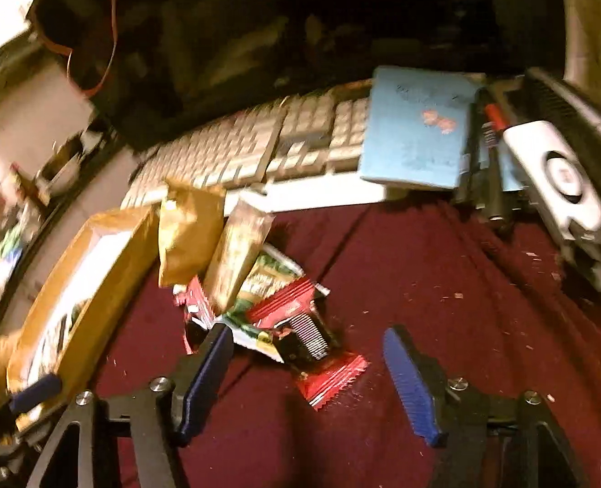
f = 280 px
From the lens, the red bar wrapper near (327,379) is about 5.2 inches away.
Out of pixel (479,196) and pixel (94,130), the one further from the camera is pixel (94,130).
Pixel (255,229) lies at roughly 6.9 inches from the camera.
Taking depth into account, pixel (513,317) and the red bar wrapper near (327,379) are 4.1 inches apart.
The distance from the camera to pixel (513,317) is 4.4 inches.
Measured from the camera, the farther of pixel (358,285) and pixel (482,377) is pixel (358,285).
